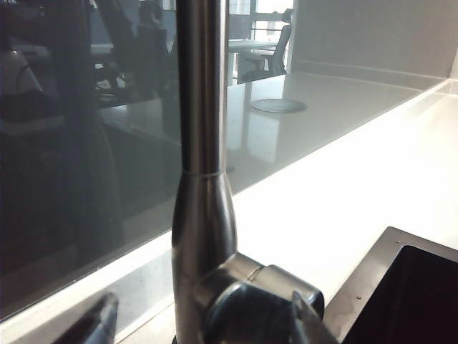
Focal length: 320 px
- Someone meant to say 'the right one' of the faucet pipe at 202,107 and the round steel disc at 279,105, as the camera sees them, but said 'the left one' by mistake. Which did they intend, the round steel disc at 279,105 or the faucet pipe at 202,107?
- the round steel disc
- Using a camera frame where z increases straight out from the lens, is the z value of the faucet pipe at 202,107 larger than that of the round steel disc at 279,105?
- no
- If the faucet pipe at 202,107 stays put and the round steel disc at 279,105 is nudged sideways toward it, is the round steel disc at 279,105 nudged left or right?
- left
